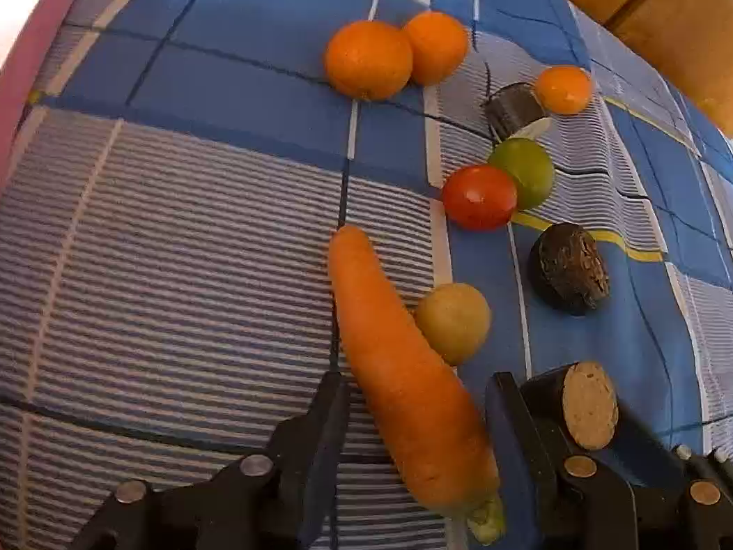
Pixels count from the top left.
Could a parallel gripper set to 2 in close around the carrot?
Options: No | Yes
Yes
